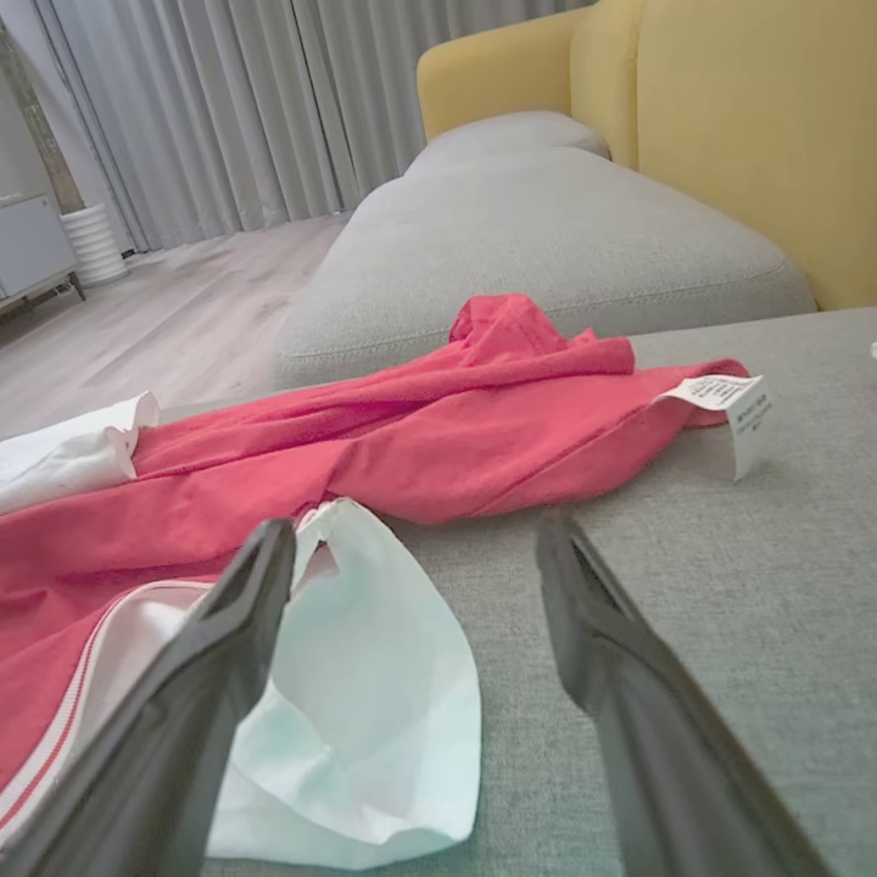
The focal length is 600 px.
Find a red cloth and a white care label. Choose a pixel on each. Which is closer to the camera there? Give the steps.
Red cloth: pixel (512, 422), depth ≈ 24.5 cm
White care label: pixel (729, 394), depth ≈ 21.9 cm
Comparison: 21.9 < 24.5
Closer: white care label
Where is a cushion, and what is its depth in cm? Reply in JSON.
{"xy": [545, 223], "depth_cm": 69.7}
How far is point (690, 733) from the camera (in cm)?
6.4
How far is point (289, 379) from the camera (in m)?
0.607
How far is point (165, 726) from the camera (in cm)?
6.8
